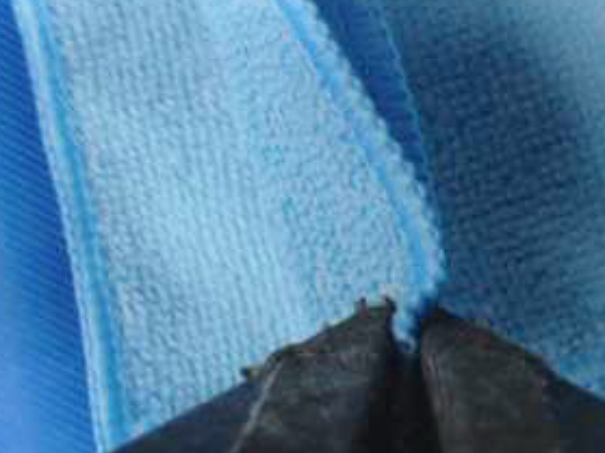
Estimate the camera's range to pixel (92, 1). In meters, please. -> 0.188 m.
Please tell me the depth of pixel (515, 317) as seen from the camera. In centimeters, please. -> 17.7 cm.
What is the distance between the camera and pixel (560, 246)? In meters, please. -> 0.177 m.
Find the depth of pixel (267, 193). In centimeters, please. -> 18.0 cm.
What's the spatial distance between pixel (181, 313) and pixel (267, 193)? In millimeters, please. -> 19 mm.
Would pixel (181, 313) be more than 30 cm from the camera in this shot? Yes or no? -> No.
